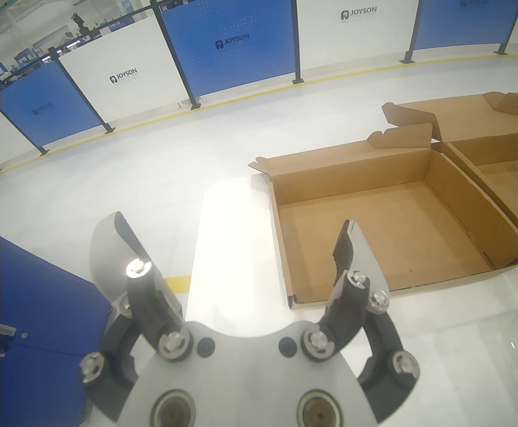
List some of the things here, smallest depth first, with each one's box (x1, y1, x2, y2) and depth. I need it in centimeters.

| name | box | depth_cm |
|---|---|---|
| open brown cardboard box | [250, 123, 518, 308] | 32.3 |
| black partition post | [150, 0, 201, 110] | 196.5 |
| black partition post | [49, 47, 115, 134] | 215.4 |
| white partition panel | [297, 0, 418, 70] | 222.8 |
| blue partition panel | [162, 0, 295, 96] | 230.0 |
| white partition panel | [60, 16, 188, 122] | 242.3 |
| black partition post | [399, 0, 425, 64] | 250.5 |
| black partition post | [291, 0, 304, 84] | 264.8 |

